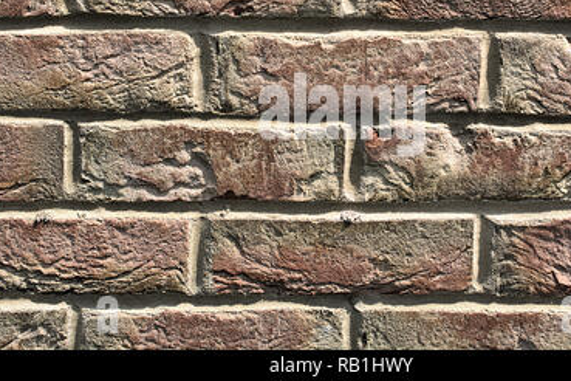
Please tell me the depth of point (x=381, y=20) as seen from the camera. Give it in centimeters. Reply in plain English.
The camera sees point (x=381, y=20) at a depth of 85.7 centimeters.
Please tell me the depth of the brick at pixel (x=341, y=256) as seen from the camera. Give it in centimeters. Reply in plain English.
The camera sees the brick at pixel (x=341, y=256) at a depth of 86.9 centimeters.
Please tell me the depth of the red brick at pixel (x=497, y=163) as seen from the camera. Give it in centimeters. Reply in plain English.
The camera sees the red brick at pixel (x=497, y=163) at a depth of 86.3 centimeters.
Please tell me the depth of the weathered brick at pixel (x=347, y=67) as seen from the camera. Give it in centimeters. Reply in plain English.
The camera sees the weathered brick at pixel (x=347, y=67) at a depth of 85.6 centimeters.
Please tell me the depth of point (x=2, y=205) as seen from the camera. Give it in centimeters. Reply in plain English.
The camera sees point (x=2, y=205) at a depth of 86.4 centimeters.
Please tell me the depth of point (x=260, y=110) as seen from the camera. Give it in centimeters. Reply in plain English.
The camera sees point (x=260, y=110) at a depth of 85.8 centimeters.
